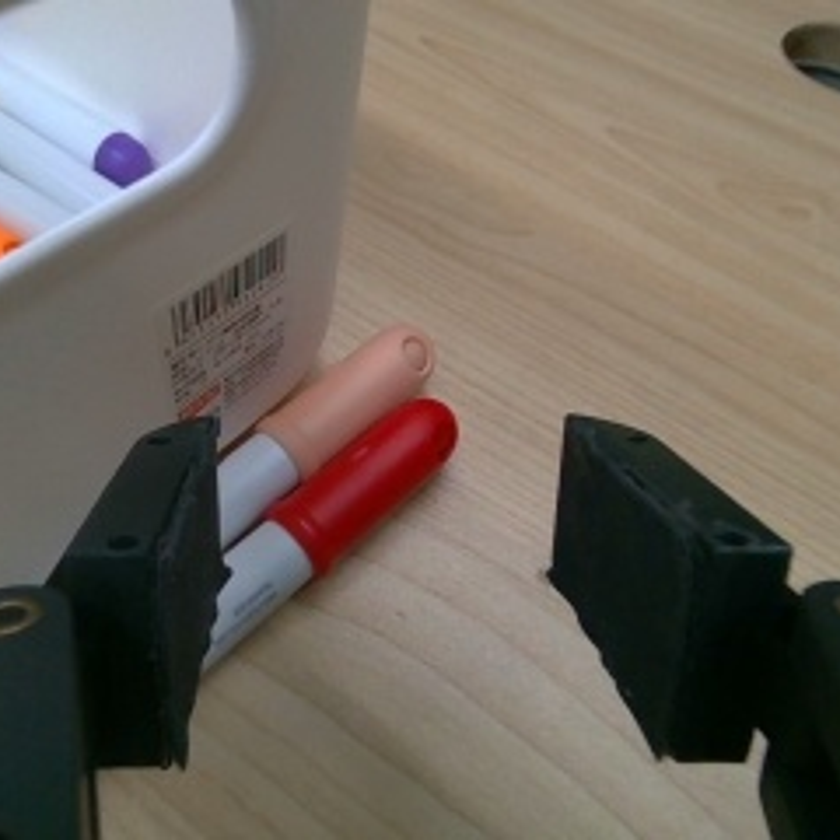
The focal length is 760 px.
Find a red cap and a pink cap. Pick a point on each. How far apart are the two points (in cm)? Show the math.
Red cap: pixel (383, 463), depth ≈ 15.5 cm
Pink cap: pixel (369, 383), depth ≈ 16.5 cm
Difference in the image plane ≈ 1.7 cm
Depth difference = 16.5 − 15.5 = 1.0 cm
Total distance = √(difference in the image plane² + depth difference²) = √(1.7² + 1.0²) = 2.0 cm
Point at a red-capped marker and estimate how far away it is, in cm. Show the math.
Location: (313, 526)
Edge pixels: (292, 495), (341, 555)
Apparent size = √((341 − 292)² + (555 − 495)²) = 77 px
Actual size ≈ 1.5 cm
Distance from the camera = focal length × actual size / apparent size = 760 × 1.5 / 77 = 14.8 cm
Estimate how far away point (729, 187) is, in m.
0.230
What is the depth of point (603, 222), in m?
0.219
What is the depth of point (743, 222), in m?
0.222
